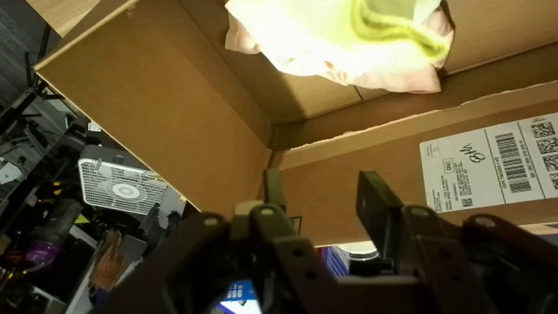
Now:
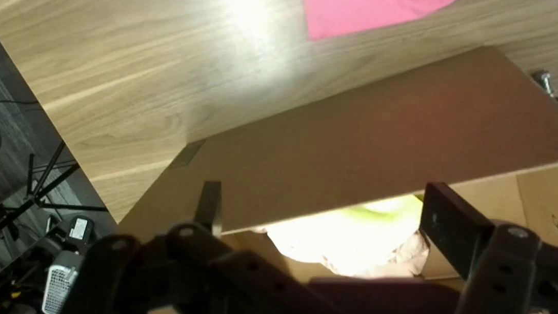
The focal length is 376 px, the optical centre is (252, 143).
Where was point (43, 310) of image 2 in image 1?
[86, 201]
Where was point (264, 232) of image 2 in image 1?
[258, 52]
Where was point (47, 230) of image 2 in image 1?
[67, 128]
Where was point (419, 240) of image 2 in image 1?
[441, 20]
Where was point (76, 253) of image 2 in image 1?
[100, 145]
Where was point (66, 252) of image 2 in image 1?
[90, 146]
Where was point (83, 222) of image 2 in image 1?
hidden
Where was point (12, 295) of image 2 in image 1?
[54, 192]
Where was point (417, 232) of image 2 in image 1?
[438, 9]
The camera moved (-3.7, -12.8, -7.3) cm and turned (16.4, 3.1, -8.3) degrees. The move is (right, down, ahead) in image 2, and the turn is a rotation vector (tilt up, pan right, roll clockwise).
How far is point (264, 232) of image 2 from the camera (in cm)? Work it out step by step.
Match in image 1: (258, 52)
Lens distortion: small
Without the rotation = (258, 52) rotated by (-16.4, -3.1, 8.3) degrees = (243, 161)
Disparity in y = 161 − 232 = -71 px
Pixels from centre = 161 − 143 = 18 px
Depth = (focal length × move down − pixels from centre × move ahead) ÷ disparity = (376 × (-12.8) − 18 × (-7.3)) ÷ (-71) = (-4812.8 − (-131.4)) ÷ (-71) = -4681.4 ÷ (-71) = 65.9 cm
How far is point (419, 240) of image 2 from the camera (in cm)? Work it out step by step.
Match in image 1: (441, 20)
Lens distortion: small
Without the rotation = (441, 20) rotated by (-16.4, -3.1, 8.3) degrees = (416, 158)
Disparity in y = 158 − 240 = -82 px
Pixels from centre = 158 − 143 = 15 px
Depth = (focal length × move down − pixels from centre × move ahead) ÷ disparity = (376 × (-12.8) − 15 × (-7.3)) ÷ (-82) = (-4812.8 − (-109.5)) ÷ (-82) = -4703.3 ÷ (-82) = 57.4 cm
